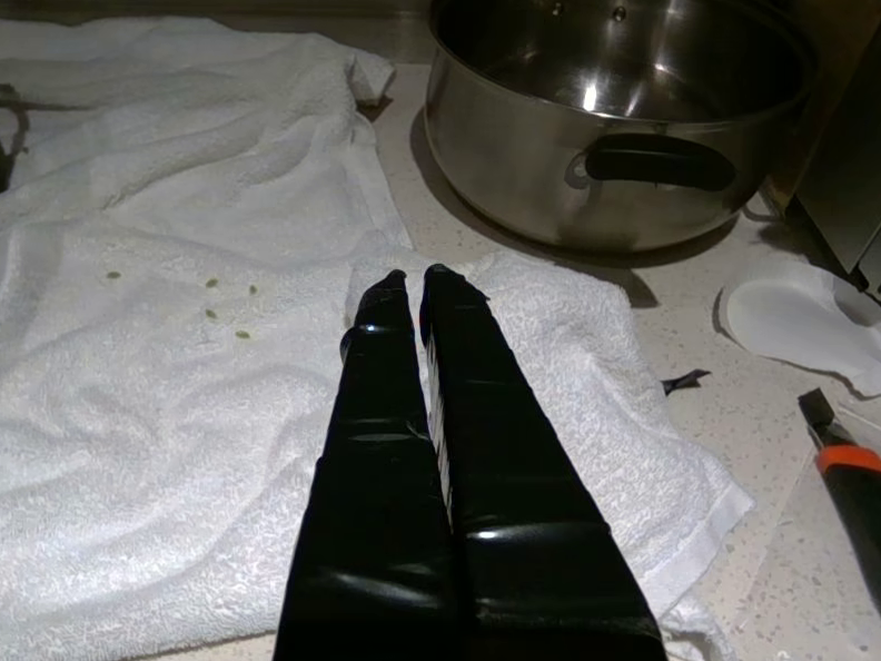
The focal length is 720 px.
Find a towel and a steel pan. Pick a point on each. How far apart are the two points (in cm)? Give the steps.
Towel: at (154, 367), depth ≈ 39.1 cm
Steel pan: at (611, 89), depth ≈ 56.1 cm
Gap across the image ≈ 37.0 cm
Depth gap = 56.1 − 39.1 = 17.0 cm
Distance = √(gap across the image² + depth gap²) = √(37.0² + 17.0²) = 40.7 cm
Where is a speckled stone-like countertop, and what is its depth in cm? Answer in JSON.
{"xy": [768, 546], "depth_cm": 34.5}
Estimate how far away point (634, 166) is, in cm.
35.8
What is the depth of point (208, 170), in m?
0.52
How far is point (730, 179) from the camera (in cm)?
36.4
